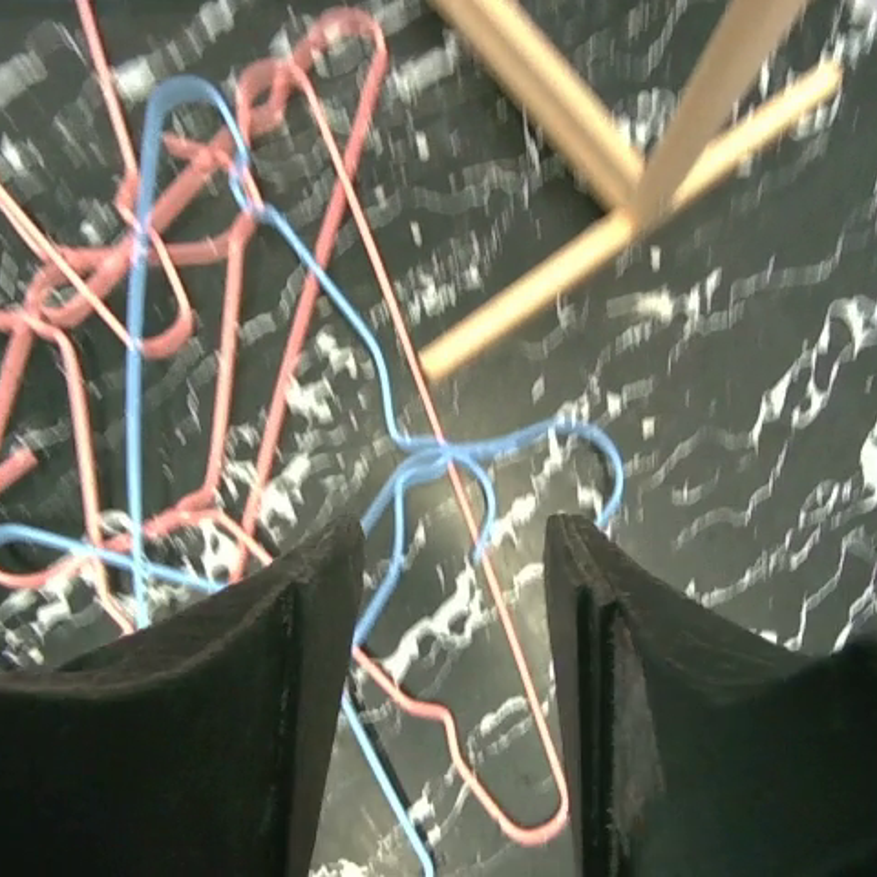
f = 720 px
Which side of the image, left or right, is farther from the wooden rack at (640,192)?
Answer: left
Suppose the planner mirrors the frame horizontally. Which side, right or left, holds the wooden rack at (640,192)?
Answer: left
